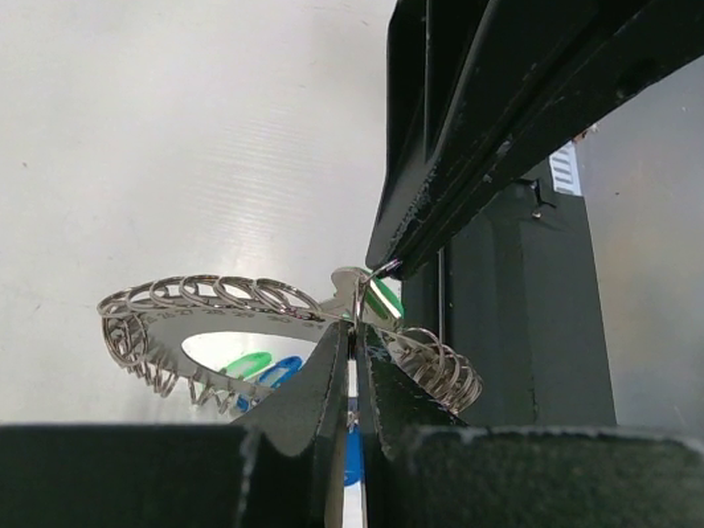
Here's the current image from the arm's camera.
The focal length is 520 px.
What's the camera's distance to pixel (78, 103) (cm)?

36.3 cm from the camera.

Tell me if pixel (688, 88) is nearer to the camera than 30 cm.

no

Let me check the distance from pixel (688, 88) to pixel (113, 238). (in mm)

It's about 605 mm.

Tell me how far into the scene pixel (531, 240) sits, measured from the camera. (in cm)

Approximately 42.1 cm.

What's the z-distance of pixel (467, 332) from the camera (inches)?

14.7 in from the camera.

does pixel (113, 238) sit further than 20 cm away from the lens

yes

